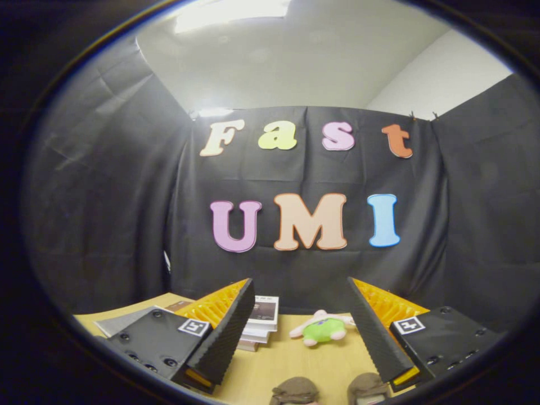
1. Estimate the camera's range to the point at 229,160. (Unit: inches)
roughly 44 inches
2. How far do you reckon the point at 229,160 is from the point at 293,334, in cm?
roughly 109 centimetres
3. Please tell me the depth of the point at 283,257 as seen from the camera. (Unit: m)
roughly 0.91 metres
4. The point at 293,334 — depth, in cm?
roughly 46 centimetres
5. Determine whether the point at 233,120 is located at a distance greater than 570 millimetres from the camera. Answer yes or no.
yes
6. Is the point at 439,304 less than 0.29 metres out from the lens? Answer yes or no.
no
